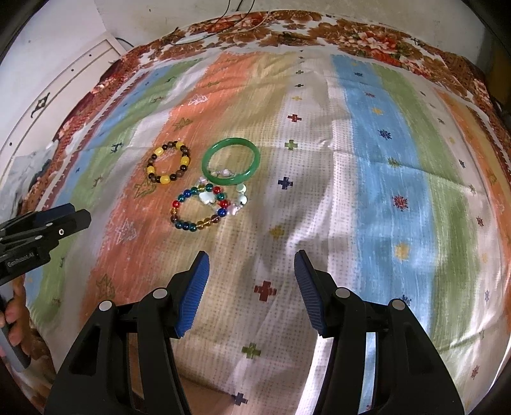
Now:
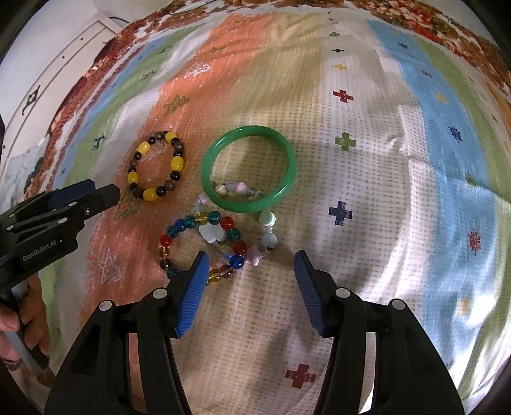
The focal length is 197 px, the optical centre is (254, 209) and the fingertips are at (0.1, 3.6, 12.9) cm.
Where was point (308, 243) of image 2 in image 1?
[265, 199]
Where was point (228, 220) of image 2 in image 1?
[218, 188]
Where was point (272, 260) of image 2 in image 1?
[243, 212]
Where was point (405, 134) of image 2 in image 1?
[333, 137]
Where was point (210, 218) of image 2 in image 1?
[207, 187]
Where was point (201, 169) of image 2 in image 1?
[201, 164]
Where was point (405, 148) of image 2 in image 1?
[332, 145]
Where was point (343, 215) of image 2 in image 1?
[287, 184]
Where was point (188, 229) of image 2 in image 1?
[192, 195]
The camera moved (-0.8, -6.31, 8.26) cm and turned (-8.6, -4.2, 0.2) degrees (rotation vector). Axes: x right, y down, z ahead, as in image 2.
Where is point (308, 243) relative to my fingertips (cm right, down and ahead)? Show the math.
Match in image 1: (265, 199)
Lens distortion: small
Without the rotation = (265, 199) rotated by (8.6, 4.2, -0.2) degrees = (280, 169)
Parallax in y = 169 - 243 = -74 px
Pixels from centre = 169 - 209 = -40 px
Depth = (focal length · move down - pixels from centre · move ahead) / parallax = (197 · (-6.31) - (-40) · 8.26) / (-74) = (-1243.07 - (-330.4)) / (-74) = -912.67 / (-74) = 12.3 cm
Right of the camera = (x - centre x) · depth / focal length = (308 - 254) · 12.3 / 197 = 3.4 cm
Down from the camera = (y - centre y) · depth / focal length = (243 - 209) · 12.3 / 197 = 2.1 cm
Offset = (right, down, depth) - fingertips = (3.4, 2.1, 12.3) - (0.1, 3.6, 12.9) = (3.3, -1.5, -0.6) cm
Would the fingertips close on that exact spot? maybe
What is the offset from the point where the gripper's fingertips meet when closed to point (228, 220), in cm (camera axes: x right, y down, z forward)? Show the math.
Match in image 1: (218, 188)
Lens distortion: small
Without the rotation = (218, 188) rotated by (8.6, 4.2, -0.2) degrees = (232, 158)
Parallax in y = 158 - 220 = -62 px
Pixels from centre = 158 - 209 = -51 px
Depth = (focal length · move down - pixels from centre · move ahead) / parallax = (197 · (-6.31) - (-51) · 8.26) / (-62) = (-1243.07 - (-421.26)) / (-62) = -821.81 / (-62) = 13.3 cm
Right of the camera = (x - centre x) · depth / focal length = (228 - 254) · 13.3 / 197 = -1.8 cm
Down from the camera = (y - centre y) · depth / focal length = (220 - 209) · 13.3 / 197 = 0.7 cm
Offset = (right, down, depth) - fingertips = (-1.8, 0.7, 13.3) - (0.1, 3.6, 12.9) = (-1.9, -2.9, 0.4) cm
Would the fingertips close on that exact spot? no
